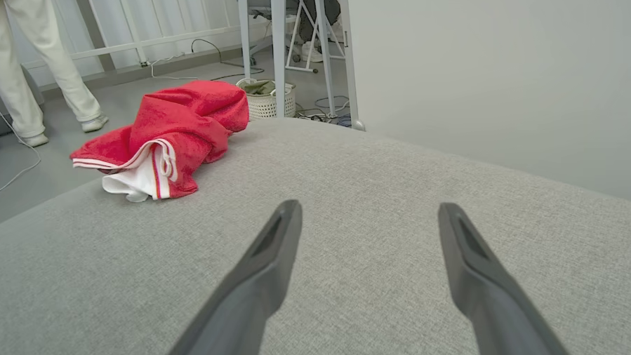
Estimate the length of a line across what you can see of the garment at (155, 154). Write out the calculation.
Physical size ≈ 20.9 cm
Edge pixels: (109, 192), (239, 87)
Size in the image = sqrt((239 - 109)^2 + (192 - 87)^2) = 167 px
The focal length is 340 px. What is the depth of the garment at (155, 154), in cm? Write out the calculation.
Depth = focal length * physical size / size in the image = 340 * 20.9 / 167 = 42.6 cm
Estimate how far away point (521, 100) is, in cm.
55.8
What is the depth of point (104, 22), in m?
2.393
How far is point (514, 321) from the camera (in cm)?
6.7
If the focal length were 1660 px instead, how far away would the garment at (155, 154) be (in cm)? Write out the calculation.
Depth = focal length * physical size / size in the image = 1660 * 20.9 / 167 = 207.7 cm
